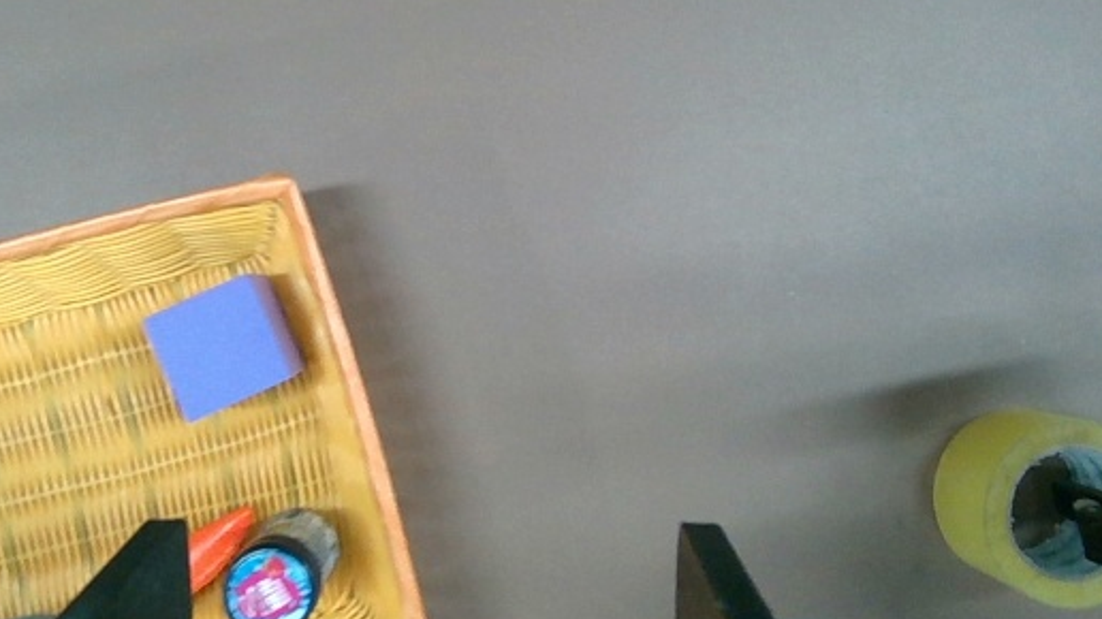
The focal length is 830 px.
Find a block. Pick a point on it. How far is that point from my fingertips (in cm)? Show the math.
Where the fingertips would meet: at (433, 571), depth: about 16.4 cm
Block: at (221, 344), depth: about 43.4 cm
Ahead = object depth - fingertip depth = 43.4 - 16.4 = 27.0 cm
Right of the fingertips: about -12.8 cm
Down from the fingertips: about -1.7 cm
Straight-line distance = sqrt(ahead^2 + right^2 + down^2) = sqrt(27.0^2 + (-12.8)^2 + (-1.7)^2) = 29.9 cm
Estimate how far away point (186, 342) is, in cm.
43.3
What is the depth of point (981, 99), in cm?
53.3
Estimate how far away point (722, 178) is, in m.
0.521
